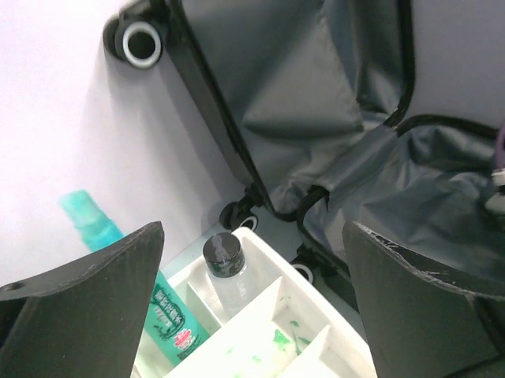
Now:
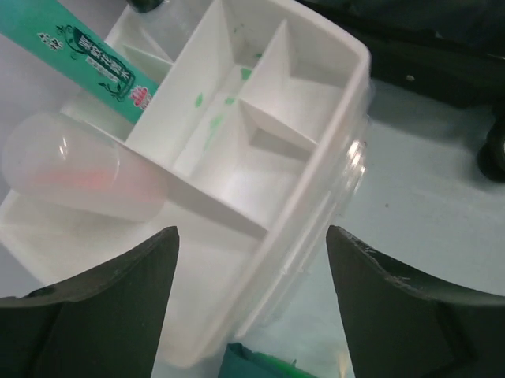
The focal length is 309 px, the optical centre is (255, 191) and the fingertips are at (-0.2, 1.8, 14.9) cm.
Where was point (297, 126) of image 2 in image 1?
out of view
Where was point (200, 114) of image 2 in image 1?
[226, 361]
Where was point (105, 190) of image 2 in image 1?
out of view
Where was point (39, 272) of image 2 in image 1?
out of view
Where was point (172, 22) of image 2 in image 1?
[235, 285]
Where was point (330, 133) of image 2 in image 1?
out of view
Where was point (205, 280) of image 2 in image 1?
out of view
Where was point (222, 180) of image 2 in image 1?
out of view
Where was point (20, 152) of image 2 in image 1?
out of view
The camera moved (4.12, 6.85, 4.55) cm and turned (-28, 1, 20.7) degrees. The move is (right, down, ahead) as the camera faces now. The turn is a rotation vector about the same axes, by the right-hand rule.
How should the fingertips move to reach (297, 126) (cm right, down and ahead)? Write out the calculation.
In image 1: out of view, so can't triangulate
Depth by eye ≈ 21.4 cm
Right of the camera = (x - centre x) * depth / focal length = (297 - 255) * 21.4 / 309 = 2.9 cm
Down from the camera = (y - centre y) * depth / focal length = (126 - 191) * 21.4 / 309 = -4.5 cm
Offset = (right, down, depth) - fingertips = (2.9, -4.5, 21.4) - (-0.2, 1.8, 14.9) = (3.1, -6.3, 6.5) cm
Would closing now pinch that exact spot? no
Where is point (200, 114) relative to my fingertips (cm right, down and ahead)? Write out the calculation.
In image 1: (226, 361)
Lens distortion: small
With the camera's turn undone = (226, 361) rotated by (28, -1, -20.7) degrees = (254, 199)
Disparity in y = 199 - 114 = 85 px
Pixels from centre = 199 - 191 = 8 px
Depth = (focal length * move down - pixels from centre * move ahead) / disparity = (309 * 6.85 - 8 * 4.55) / 85 = (2116.65 - 36.4) / 85 = 2080.25 / 85 = 24.5 cm
Right of the camera = (x - centre x) * depth / focal length = (200 - 255) * 24.5 / 309 = -4.4 cm
Down from the camera = (y - centre y) * depth / focal length = (114 - 191) * 24.5 / 309 = -6.1 cm
Offset = (right, down, depth) - fingertips = (-4.4, -6.1, 24.5) - (-0.2, 1.8, 14.9) = (-4.2, -7.9, 9.6) cm
Would closing now pinch that exact spot? no
